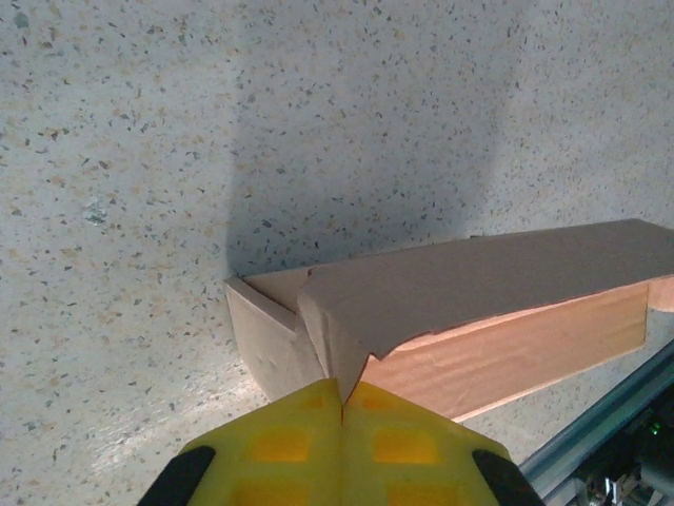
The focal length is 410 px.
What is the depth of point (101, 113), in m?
0.16
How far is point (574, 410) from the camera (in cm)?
36.1
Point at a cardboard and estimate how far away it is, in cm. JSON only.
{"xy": [522, 289], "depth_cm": 10.9}
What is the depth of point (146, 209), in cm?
17.4
